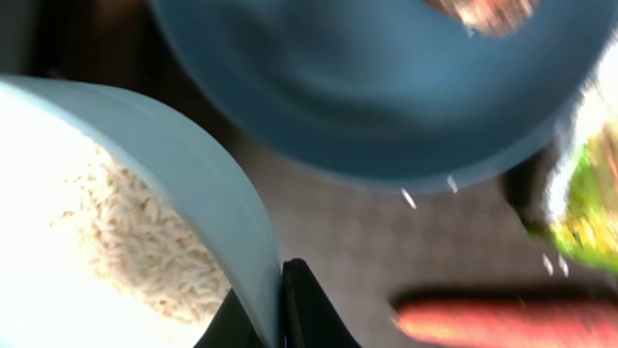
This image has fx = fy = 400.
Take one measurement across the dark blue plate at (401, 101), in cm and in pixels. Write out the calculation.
True span ≈ 17.6 cm
Opposite edges: (177, 53), (599, 53)
Span in pixels = 599 - 177 = 422 px
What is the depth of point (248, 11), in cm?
18.4
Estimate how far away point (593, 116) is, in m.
0.166
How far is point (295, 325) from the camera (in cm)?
6.5
